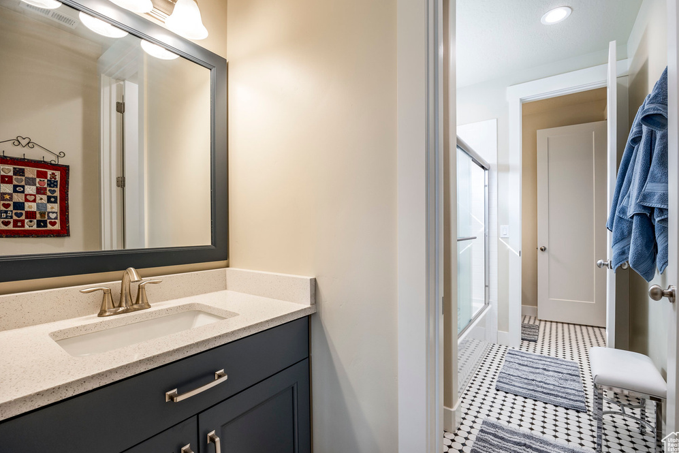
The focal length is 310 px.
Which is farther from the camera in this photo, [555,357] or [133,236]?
[555,357]

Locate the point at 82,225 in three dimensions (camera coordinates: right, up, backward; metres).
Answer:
(-0.88, 0.00, -1.08)

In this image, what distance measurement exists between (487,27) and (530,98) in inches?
33.8

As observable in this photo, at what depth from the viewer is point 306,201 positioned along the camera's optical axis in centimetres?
123

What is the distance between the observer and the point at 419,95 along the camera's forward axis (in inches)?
38.5

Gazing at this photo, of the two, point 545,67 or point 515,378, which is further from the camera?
point 545,67

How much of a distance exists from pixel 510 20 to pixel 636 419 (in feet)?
8.08

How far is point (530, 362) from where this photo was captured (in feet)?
7.75

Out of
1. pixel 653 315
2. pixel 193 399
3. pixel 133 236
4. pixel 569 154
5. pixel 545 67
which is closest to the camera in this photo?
pixel 193 399

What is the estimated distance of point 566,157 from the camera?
10.9 ft

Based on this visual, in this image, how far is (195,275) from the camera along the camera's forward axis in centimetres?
137

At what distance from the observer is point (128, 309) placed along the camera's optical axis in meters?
1.10

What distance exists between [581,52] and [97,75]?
10.9ft

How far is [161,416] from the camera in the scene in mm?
752

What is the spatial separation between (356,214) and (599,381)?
4.38 feet

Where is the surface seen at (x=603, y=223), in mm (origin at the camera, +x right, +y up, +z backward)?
(2639, 27, -3112)

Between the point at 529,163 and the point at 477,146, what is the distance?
4.15 feet

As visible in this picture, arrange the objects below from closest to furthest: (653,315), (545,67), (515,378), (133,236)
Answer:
(133,236)
(653,315)
(515,378)
(545,67)

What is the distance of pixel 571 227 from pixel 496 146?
136 centimetres

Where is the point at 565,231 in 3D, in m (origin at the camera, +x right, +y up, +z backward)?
(2.41, -0.06, -3.32)

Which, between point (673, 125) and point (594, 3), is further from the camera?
point (594, 3)

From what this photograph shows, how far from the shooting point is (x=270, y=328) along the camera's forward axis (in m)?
1.03

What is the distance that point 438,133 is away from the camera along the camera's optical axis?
103 cm
